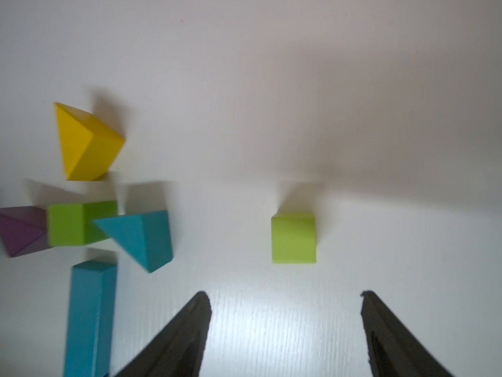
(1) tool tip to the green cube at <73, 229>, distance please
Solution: ~16.8 cm.
